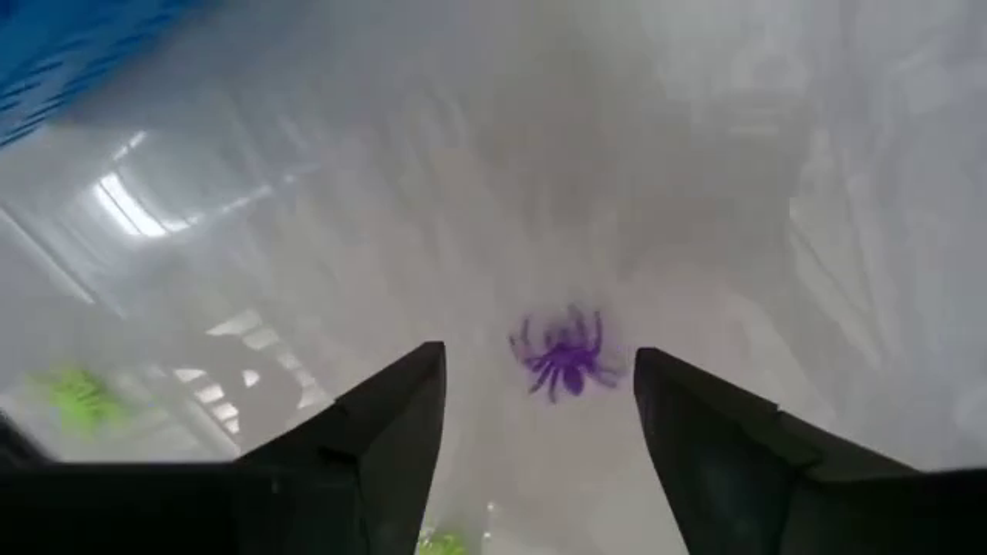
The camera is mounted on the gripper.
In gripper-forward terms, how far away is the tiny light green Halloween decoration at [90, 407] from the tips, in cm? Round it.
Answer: 7 cm along the approach axis.
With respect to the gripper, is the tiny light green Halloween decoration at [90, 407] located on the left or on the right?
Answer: It's left for the tiny light green Halloween decoration at [90, 407].
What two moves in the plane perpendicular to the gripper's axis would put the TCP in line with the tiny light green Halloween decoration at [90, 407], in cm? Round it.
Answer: Aligning the claw with the tiny light green Halloween decoration at [90, 407] in the gripper's own frame takes 17 cm left and 6 cm down.
